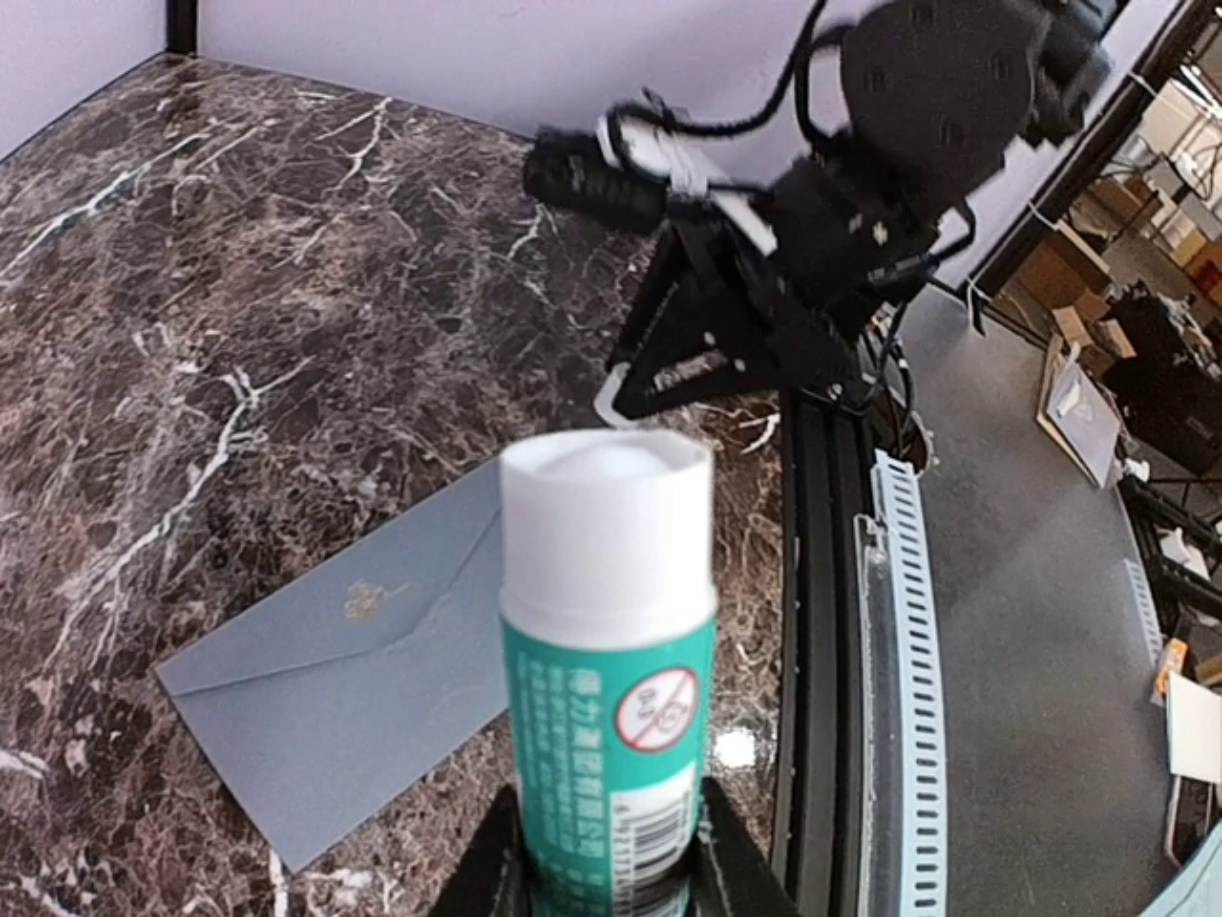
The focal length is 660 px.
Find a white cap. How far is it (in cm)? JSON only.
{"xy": [608, 507], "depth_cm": 5.6}
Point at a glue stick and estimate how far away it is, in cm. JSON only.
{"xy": [608, 600], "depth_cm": 5.8}
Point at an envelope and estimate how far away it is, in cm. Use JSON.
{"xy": [333, 692], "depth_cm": 26.3}
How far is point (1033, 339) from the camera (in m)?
0.737
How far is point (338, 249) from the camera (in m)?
0.423
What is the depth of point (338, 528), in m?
0.312
